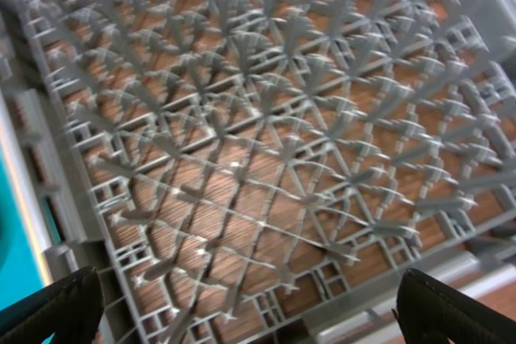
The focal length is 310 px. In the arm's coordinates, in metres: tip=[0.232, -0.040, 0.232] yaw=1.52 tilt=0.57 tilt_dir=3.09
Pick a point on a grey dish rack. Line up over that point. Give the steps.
Grey dish rack: at (263, 73)
Going straight down, the gripper lands at: (249, 234)
Error right in the picture ≈ 0.014 m
Error up in the picture ≈ 0.180 m
Picture right, in the arm's axes = (cos(yaw), sin(yaw)) = (cos(1.52), sin(1.52)) = (0.051, 0.999)
Picture up, in the arm's axes = (-sin(yaw), cos(yaw)) = (-0.999, 0.051)
Move = error right × picture right + error up × picture up = 0.014 × (0.051, 0.999) + 0.180 × (-0.999, 0.051) = (-0.179, 0.023) m
Goal = tip + move = (0.232, -0.040) + (-0.179, 0.023) = (0.053, -0.017) m
Length of the move = √((-0.179)² + 0.023²) = 0.180 m
Already lined up (within 0.02 m)? 0.180 ≥ 0.02, so no
